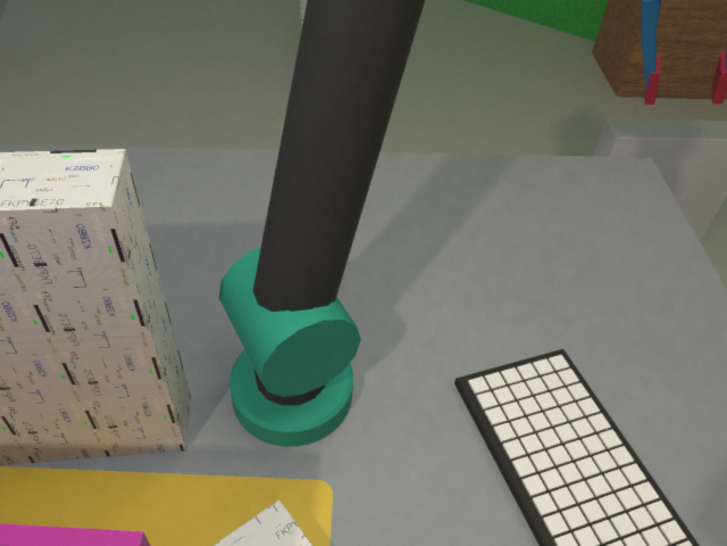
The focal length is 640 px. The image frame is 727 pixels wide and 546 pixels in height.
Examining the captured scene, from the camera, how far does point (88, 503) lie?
57.4 cm

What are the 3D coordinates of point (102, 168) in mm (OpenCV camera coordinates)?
(-171, -68, 422)

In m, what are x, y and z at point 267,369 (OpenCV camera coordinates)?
(-0.078, 0.078, 0.524)

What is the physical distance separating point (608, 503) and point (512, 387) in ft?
0.455

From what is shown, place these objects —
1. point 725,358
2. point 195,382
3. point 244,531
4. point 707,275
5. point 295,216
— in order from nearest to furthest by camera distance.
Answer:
point 295,216 → point 244,531 → point 195,382 → point 725,358 → point 707,275

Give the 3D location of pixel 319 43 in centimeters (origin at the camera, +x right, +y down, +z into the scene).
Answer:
(-2.7, -14.0, 39.4)

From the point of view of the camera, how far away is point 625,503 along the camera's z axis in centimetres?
57.9

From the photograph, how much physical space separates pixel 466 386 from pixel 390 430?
0.302 ft

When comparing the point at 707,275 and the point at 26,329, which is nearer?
the point at 26,329

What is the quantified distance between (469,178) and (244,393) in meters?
0.483

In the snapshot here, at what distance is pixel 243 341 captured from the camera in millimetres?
550

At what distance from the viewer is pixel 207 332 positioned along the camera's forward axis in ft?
2.344

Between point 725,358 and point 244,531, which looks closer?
point 244,531

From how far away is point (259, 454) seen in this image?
61.5 cm

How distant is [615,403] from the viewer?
673 millimetres

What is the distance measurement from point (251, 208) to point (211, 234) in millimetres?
70

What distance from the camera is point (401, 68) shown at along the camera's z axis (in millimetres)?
416

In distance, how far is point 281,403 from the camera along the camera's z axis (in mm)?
611

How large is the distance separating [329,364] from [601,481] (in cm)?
27.3

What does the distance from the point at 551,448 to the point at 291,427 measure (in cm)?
24.9

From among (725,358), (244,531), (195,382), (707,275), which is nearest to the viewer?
(244,531)

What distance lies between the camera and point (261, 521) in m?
0.540
